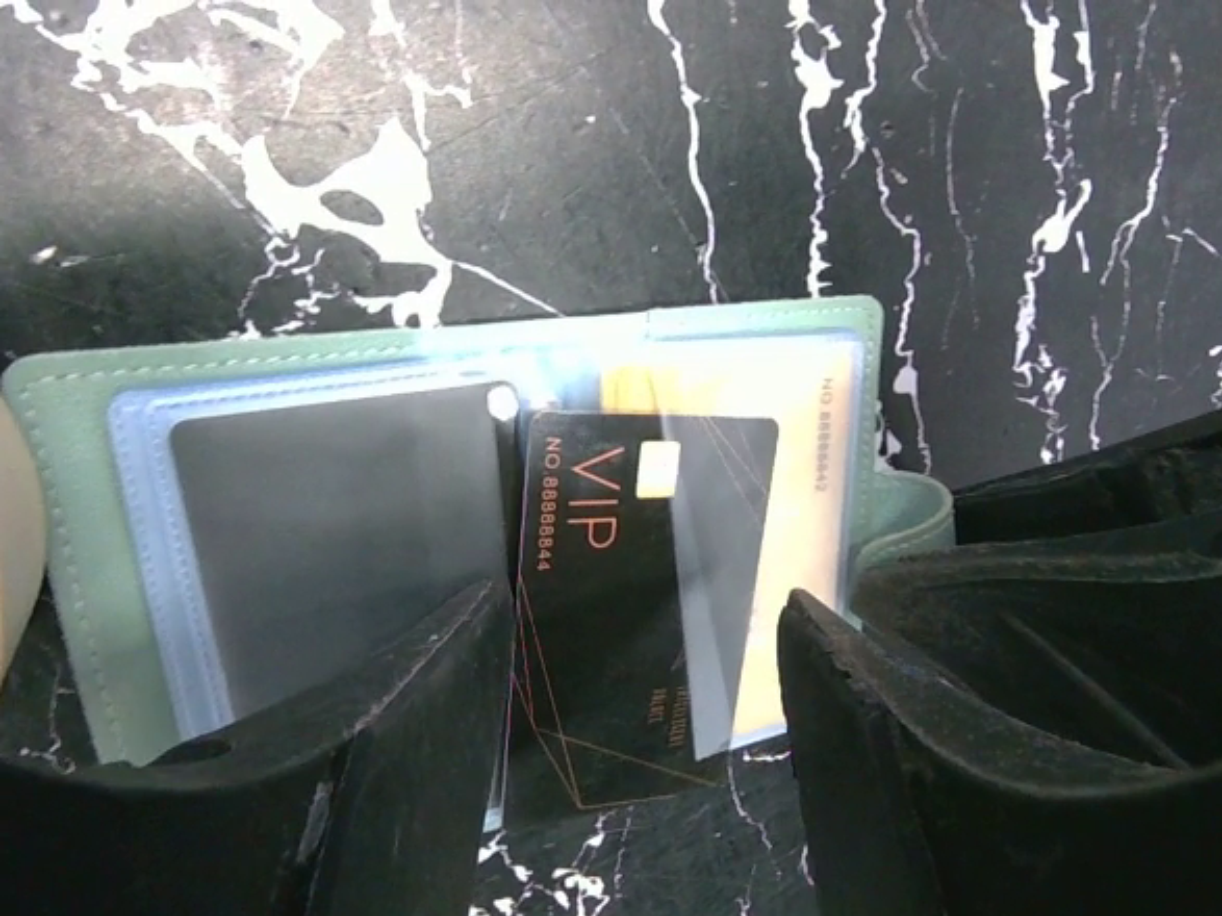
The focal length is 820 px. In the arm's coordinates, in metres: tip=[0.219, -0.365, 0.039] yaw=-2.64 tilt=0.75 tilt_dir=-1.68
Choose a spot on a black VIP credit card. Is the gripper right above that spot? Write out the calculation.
Black VIP credit card: pixel (604, 717)
Going straight down, the gripper lands at: (618, 592)
Offset right in the image: about -0.002 m
Offset up in the image: about -0.027 m
Image right, in the arm's axes = (cos(yaw), sin(yaw)) = (cos(-2.64), sin(-2.64)) = (-0.877, -0.481)
Image up, in the arm's axes = (-sin(yaw), cos(yaw)) = (0.481, -0.877)
Move = offset right * image right + offset up * image up = -0.002 * (-0.877, -0.481) + (-0.027) * (0.481, -0.877) = (-0.011, 0.025) m
New position = tip + move = (0.219, -0.365) + (-0.011, 0.025) = (0.208, -0.340) m
Length of the move = sqrt((-0.011)^2 + 0.025^2) = 0.027 m
Lined up (within 0.02 m)? 0.027 >= 0.02, so no
